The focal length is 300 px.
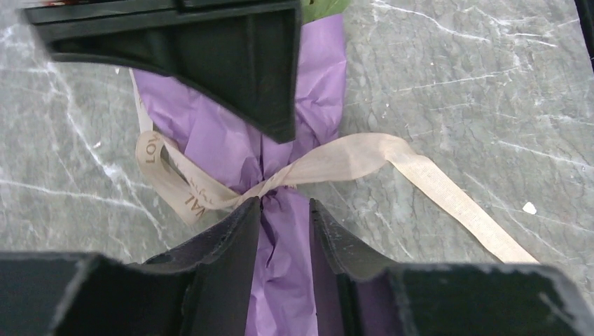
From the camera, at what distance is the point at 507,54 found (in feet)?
0.871

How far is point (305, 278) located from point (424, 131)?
159 millimetres

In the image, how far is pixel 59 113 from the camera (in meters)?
0.299

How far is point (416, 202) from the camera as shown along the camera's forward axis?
25.0cm

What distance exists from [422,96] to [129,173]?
275 millimetres

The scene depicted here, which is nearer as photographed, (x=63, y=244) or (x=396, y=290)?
(x=396, y=290)

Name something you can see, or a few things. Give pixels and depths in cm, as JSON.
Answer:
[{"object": "cream ribbon", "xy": [336, 159], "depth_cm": 19.1}]

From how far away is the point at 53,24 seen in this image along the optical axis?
0.323 feet

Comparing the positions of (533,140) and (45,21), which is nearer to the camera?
(45,21)

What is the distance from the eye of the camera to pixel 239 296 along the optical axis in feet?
0.307

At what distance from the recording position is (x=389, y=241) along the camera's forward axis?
246mm

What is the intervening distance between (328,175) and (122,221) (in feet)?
0.645

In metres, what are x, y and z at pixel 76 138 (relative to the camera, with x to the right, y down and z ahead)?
(-0.214, -0.030, 0.292)

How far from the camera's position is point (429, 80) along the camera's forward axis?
0.268 m

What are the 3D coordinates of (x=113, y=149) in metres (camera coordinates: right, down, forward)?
(-0.175, -0.019, 0.286)

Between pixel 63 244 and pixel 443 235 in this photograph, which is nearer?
pixel 443 235

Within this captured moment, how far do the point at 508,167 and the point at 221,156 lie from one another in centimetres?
23.1

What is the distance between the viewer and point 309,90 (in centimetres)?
23.6
